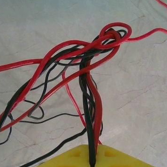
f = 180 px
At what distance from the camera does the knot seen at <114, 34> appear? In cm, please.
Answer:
11.8
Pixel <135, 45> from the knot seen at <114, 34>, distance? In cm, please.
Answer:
16.3
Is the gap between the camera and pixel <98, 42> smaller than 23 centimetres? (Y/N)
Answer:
Y.
